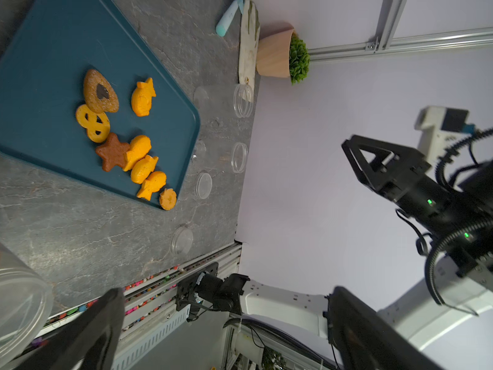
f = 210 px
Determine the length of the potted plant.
175mm.
